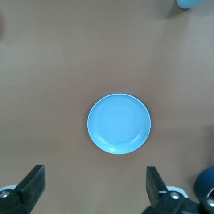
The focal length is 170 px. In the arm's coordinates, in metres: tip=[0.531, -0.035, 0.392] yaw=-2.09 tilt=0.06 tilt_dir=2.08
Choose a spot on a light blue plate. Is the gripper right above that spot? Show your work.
Light blue plate: pixel (119, 123)
Spot straight below the gripper: (107, 105)
Error right in the image ≈ 0.037 m
Error up in the image ≈ -0.061 m
Image right, in the arm's axes = (cos(yaw), sin(yaw)) = (cos(-2.09), sin(-2.09)) = (-0.496, -0.868)
Image up, in the arm's axes = (-sin(yaw), cos(yaw)) = (0.868, -0.496)
Move = error right × image right + error up × image up = 0.037 × (-0.496, -0.868) + (-0.061) × (0.868, -0.496) = (-0.071, -0.002) m
New position = tip + move = (0.531, -0.035) + (-0.071, -0.002) = (0.460, -0.037) m
Length of the move = √((-0.071)² + (-0.002)²) = 0.071 m
Lined up (within 0.02 m)? 0.071 ≥ 0.02, so no
